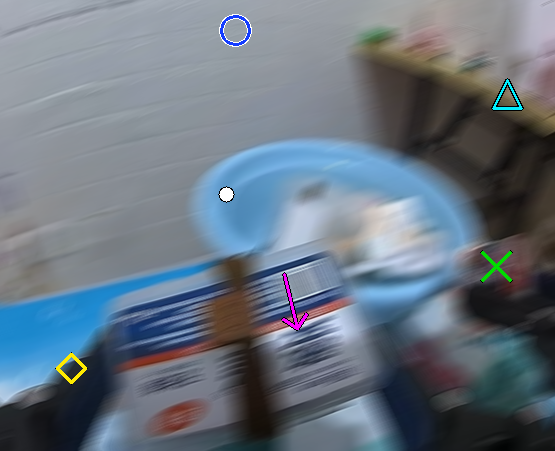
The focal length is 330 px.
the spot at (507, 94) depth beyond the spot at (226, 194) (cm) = 11.5
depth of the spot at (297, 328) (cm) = 9.0
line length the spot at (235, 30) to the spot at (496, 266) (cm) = 66.2
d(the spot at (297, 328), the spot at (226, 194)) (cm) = 23.6
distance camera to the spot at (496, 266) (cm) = 14.7
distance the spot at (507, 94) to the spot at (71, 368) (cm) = 63.4
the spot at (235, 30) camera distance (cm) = 60.8
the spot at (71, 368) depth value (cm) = 7.2
